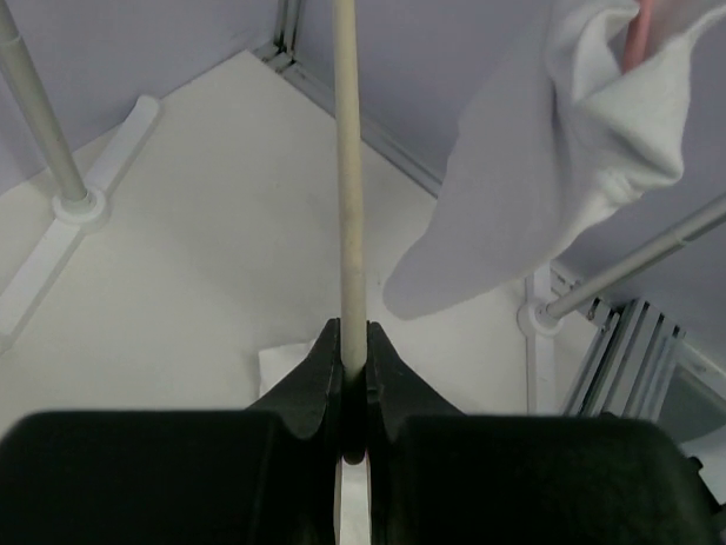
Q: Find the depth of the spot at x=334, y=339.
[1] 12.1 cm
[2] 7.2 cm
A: [1] 12.1 cm
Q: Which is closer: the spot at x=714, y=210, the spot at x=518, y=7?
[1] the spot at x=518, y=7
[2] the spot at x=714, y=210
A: [2] the spot at x=714, y=210
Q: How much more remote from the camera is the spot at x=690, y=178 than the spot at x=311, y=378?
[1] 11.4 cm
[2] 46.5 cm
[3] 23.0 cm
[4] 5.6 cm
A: [2] 46.5 cm
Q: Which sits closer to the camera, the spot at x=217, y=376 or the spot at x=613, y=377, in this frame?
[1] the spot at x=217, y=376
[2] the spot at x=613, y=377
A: [1] the spot at x=217, y=376
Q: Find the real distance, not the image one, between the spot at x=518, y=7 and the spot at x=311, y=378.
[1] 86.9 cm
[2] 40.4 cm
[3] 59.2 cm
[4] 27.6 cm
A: [3] 59.2 cm
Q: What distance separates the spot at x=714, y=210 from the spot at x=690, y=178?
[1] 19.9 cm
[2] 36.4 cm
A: [1] 19.9 cm
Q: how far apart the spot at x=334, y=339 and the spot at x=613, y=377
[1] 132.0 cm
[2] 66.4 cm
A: [2] 66.4 cm
